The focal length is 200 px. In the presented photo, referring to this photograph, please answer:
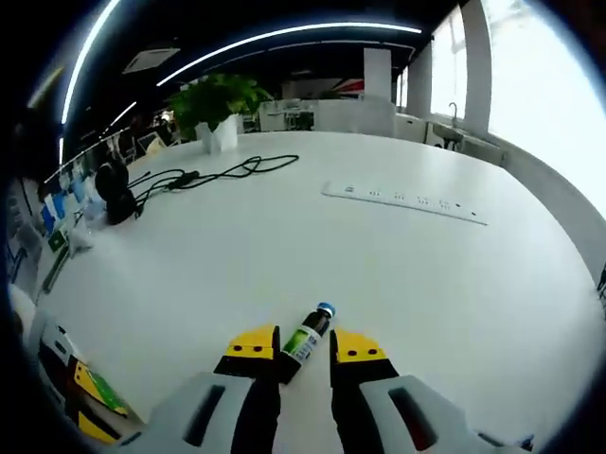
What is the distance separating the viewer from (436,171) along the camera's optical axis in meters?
0.421

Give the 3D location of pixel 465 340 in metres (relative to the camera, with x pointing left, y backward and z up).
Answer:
(-0.133, -0.114, -0.094)

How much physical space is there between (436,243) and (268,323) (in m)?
0.211

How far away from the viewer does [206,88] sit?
0.445 metres

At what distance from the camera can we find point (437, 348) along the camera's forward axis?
116 mm

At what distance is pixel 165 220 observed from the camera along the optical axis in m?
0.285

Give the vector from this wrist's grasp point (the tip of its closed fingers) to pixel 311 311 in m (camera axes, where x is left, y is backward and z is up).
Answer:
(0.010, -0.030, -0.012)

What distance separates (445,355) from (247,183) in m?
0.403

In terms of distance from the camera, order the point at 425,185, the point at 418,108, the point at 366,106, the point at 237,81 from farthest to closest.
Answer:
the point at 418,108
the point at 366,106
the point at 237,81
the point at 425,185

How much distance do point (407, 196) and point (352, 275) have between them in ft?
0.671

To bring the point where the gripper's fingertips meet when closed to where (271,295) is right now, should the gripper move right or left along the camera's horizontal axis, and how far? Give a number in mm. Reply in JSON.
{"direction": "left", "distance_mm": 47}

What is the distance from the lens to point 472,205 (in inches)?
11.34

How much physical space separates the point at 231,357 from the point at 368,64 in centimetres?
560.9

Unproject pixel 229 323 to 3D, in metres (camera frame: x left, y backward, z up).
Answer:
(0.069, -0.148, -0.078)

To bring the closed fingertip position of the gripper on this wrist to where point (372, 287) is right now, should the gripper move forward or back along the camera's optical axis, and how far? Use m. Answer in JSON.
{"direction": "forward", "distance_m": 0.047}

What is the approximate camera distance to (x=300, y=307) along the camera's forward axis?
16.1cm

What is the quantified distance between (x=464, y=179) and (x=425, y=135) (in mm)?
2201

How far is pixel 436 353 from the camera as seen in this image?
0.113 metres

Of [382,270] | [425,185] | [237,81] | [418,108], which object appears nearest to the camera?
[382,270]

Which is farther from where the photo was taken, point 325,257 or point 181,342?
point 325,257

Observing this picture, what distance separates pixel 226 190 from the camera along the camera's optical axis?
358mm

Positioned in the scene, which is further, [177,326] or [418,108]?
[418,108]

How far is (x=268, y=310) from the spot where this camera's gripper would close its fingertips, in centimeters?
5.8

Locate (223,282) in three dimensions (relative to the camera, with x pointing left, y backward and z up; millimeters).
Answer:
(88, -184, -51)

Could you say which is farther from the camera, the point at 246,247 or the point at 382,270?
the point at 246,247

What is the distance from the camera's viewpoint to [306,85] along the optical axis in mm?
4365

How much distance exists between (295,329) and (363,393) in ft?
0.335
